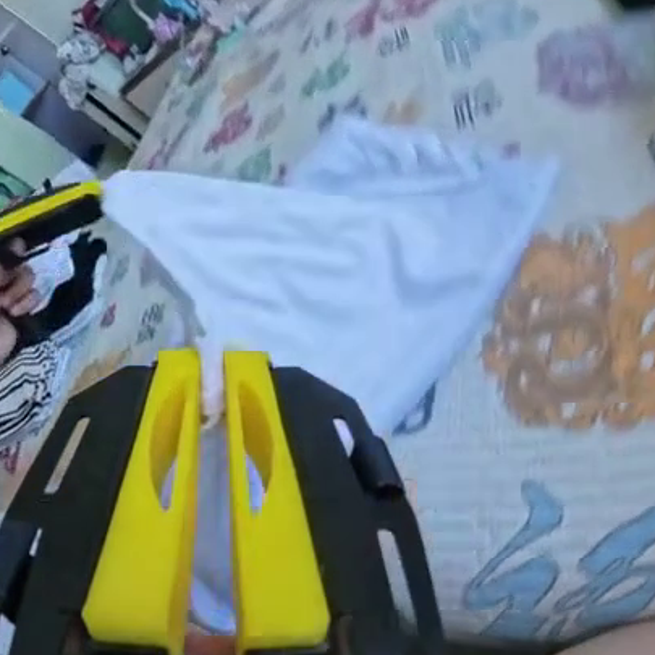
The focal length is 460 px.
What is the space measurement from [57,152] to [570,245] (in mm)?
3160

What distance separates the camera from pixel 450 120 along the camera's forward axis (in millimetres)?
510

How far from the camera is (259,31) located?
1175 millimetres

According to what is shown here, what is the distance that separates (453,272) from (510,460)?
6.89 inches

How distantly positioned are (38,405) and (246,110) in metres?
0.727

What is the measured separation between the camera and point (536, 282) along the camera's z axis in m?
0.363

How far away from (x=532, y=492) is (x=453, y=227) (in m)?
0.252

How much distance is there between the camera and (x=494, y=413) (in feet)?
1.094

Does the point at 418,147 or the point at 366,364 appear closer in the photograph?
the point at 366,364

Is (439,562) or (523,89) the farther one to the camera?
(523,89)

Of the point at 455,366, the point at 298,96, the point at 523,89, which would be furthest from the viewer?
the point at 298,96

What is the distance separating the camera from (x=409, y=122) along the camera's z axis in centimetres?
55.2

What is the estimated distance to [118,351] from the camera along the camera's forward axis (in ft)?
2.295

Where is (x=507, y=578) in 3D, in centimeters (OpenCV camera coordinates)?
(13.1, 16.3, 27.8)

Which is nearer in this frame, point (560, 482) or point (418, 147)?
point (560, 482)

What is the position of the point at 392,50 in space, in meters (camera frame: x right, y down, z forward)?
(0.122, -0.428, 0.658)

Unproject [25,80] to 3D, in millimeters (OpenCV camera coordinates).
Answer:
(-2016, -1846, 2501)

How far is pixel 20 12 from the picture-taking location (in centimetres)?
208.2

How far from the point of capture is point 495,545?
287 millimetres

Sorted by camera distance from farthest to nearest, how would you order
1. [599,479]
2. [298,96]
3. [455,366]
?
[298,96], [455,366], [599,479]

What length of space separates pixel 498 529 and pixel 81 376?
2.395 ft

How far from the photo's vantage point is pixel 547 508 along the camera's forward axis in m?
0.279

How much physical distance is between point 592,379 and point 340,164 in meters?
0.409
